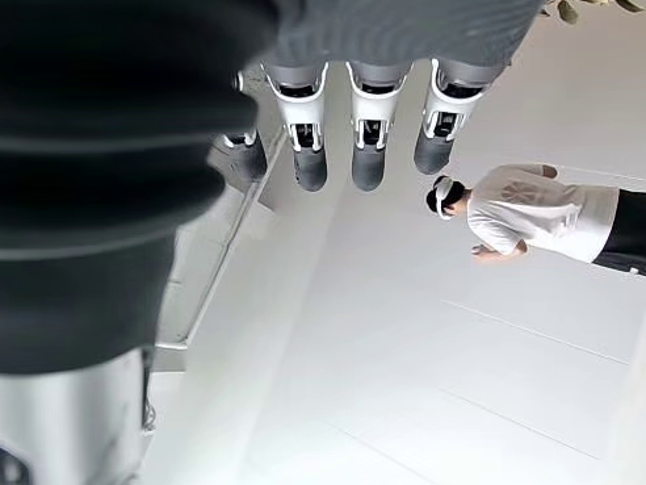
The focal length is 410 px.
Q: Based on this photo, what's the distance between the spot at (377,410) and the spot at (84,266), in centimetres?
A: Roughly 215.8 centimetres.
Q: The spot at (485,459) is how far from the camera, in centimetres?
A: Roughly 179.2 centimetres from the viewpoint.
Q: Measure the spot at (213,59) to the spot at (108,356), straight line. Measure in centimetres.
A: Around 5.2 centimetres, point to point.
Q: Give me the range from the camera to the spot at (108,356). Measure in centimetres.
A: The spot at (108,356) sits about 7.2 centimetres away.
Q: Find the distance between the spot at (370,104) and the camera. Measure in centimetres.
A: Approximately 14.0 centimetres.
